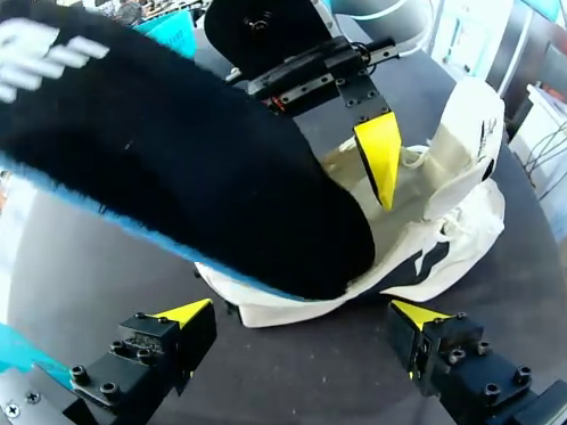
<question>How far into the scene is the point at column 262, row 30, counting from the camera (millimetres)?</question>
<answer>116</answer>
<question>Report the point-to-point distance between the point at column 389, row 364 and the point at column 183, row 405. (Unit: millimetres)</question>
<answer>187</answer>
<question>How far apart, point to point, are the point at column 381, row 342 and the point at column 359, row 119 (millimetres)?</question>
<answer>176</answer>
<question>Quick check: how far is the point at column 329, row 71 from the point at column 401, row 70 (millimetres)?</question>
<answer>422</answer>
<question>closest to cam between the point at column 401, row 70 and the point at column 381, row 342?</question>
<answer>point at column 381, row 342</answer>
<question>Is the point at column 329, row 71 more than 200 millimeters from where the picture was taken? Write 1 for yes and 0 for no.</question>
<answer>0</answer>
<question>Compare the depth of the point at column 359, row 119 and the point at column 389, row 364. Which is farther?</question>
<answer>point at column 389, row 364</answer>
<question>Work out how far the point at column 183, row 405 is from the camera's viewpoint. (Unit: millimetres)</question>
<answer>152</answer>
